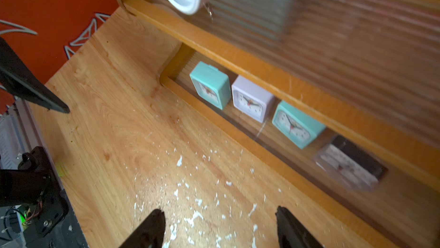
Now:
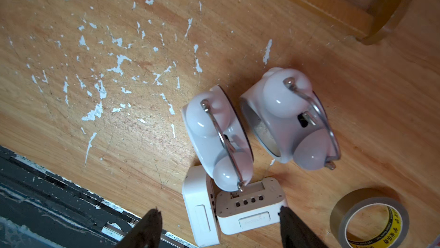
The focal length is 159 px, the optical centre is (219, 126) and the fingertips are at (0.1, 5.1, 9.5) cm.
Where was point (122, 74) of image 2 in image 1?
[193, 226]
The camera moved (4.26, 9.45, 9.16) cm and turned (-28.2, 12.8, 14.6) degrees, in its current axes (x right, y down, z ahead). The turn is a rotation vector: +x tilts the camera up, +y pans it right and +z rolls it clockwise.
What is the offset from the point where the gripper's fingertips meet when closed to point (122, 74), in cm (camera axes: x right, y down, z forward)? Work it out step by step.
Same point in image 1: (193, 226)
Lens distortion: small, but non-square pixels can throw off triangulation
Estimated depth ≈ 21.2 cm
Right of the camera ≈ -12.9 cm
Down from the camera ≈ -6.5 cm
From the fingertips = (right, down, depth) - fingertips = (-12.9, -6.5, 21.2) - (0.1, 5.1, 9.5) = (-13.0, -11.6, 11.7) cm
Would the fingertips close on that exact spot? no
